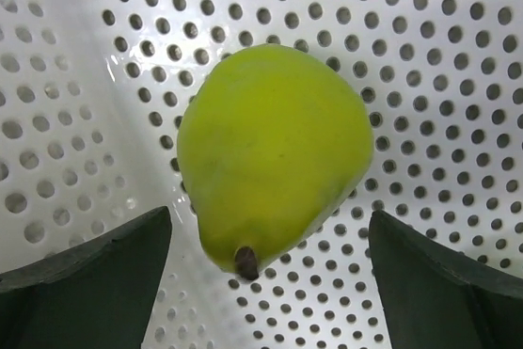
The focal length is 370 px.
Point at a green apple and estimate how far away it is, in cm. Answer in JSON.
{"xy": [273, 137], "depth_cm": 11.2}
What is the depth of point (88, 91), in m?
0.17
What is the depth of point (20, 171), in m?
0.13
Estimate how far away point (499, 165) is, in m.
0.17
